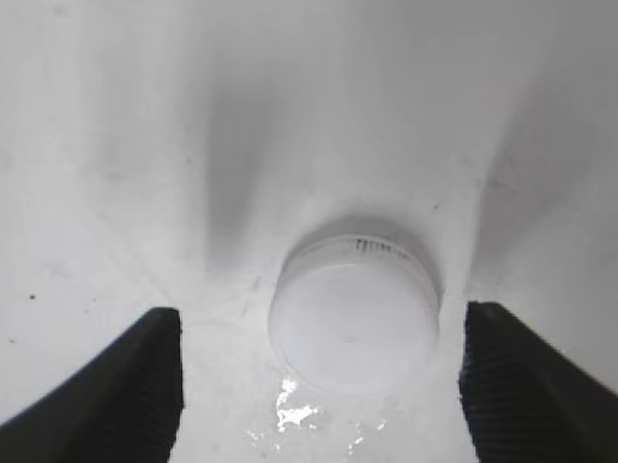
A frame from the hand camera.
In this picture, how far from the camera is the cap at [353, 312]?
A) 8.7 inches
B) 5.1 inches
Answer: B) 5.1 inches
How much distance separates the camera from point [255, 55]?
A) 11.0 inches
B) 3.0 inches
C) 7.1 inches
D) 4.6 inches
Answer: D) 4.6 inches
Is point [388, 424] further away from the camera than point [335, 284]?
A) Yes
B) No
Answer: A) Yes
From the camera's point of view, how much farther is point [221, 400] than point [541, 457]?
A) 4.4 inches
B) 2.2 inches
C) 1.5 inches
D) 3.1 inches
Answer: D) 3.1 inches
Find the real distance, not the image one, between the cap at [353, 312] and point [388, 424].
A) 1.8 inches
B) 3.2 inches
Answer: A) 1.8 inches
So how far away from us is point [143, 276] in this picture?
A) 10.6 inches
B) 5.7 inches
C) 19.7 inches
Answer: B) 5.7 inches
